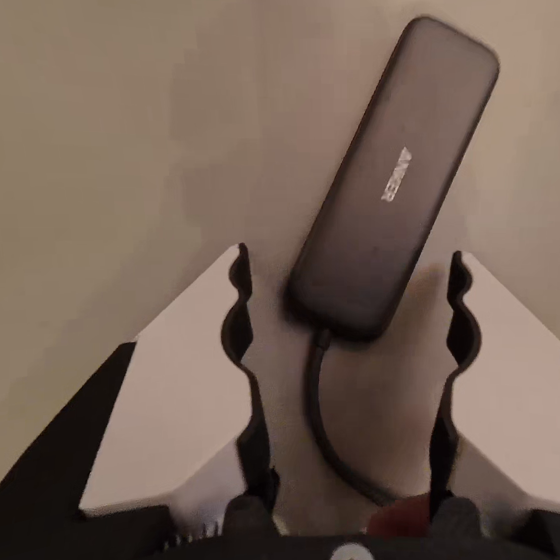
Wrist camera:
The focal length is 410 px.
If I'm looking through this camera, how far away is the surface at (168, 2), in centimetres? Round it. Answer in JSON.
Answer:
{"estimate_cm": 16}
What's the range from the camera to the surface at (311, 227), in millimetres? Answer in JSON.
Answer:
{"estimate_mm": 150}
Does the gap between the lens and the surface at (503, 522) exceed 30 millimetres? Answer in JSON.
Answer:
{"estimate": true}
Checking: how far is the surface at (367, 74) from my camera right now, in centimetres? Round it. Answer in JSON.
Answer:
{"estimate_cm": 16}
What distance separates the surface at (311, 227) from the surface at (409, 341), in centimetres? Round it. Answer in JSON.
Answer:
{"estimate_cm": 6}
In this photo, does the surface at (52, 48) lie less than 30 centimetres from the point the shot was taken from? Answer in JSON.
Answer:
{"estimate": true}
